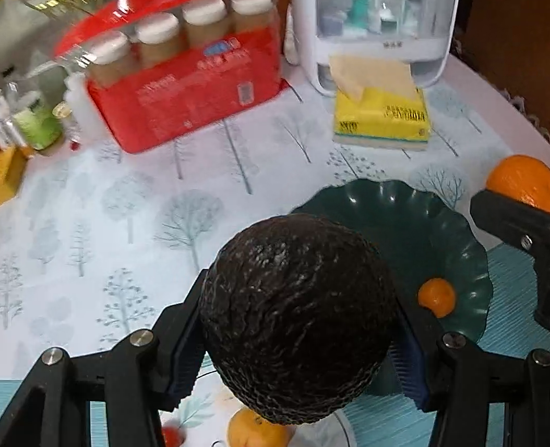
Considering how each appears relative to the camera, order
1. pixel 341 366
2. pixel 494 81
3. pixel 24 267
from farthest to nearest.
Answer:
pixel 494 81, pixel 24 267, pixel 341 366

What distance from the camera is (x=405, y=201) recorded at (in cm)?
34.9

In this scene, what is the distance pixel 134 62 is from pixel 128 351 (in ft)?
1.241

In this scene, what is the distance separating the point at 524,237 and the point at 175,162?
433mm

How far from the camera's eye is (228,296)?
7.8 centimetres

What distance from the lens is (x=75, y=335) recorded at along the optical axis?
31.5cm

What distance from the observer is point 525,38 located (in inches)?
45.60

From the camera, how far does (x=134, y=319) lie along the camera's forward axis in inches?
12.71

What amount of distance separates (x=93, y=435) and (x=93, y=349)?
10.3 centimetres

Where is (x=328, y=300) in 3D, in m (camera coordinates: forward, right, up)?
(0.072, 0.012, -0.018)

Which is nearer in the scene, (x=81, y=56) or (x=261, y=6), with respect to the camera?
(x=81, y=56)

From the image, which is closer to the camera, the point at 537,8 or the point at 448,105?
the point at 448,105

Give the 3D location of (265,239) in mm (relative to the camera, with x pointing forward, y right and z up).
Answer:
(81, -2, -4)

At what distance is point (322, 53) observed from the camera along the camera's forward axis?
40.4cm

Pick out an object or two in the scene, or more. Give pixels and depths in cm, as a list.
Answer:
- table (86,218): 40.6 cm

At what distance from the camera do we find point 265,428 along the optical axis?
8.57 inches

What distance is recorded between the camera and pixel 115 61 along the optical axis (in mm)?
319

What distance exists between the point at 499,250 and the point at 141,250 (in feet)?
1.425
